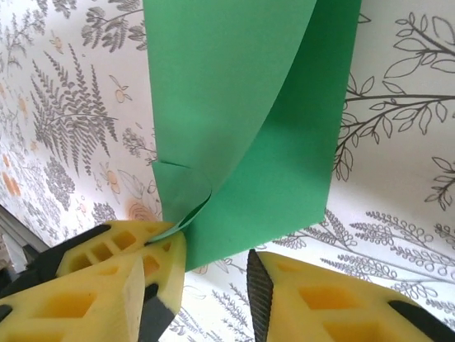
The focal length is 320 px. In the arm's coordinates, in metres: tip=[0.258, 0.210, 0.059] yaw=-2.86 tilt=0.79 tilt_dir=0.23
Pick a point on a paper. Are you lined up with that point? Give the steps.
Paper: pixel (257, 69)
Spot straight below the gripper: (284, 200)
Error right in the picture ≈ -0.014 m
Error up in the picture ≈ 0.048 m
Picture right, in the arm's axes = (cos(yaw), sin(yaw)) = (cos(-2.86), sin(-2.86)) = (-0.961, -0.278)
Picture up, in the arm's axes = (-sin(yaw), cos(yaw)) = (0.278, -0.961)
Move = error right × picture right + error up × picture up = -0.014 × (-0.961, -0.278) + 0.048 × (0.278, -0.961) = (0.027, -0.042) m
Target = tip + move = (0.258, 0.210) + (0.027, -0.042) = (0.285, 0.168) m
Distance to move = √(0.027² + (-0.042)²) = 0.050 m
Lined up (within 0.02 m)? 0.050 ≥ 0.02, so no
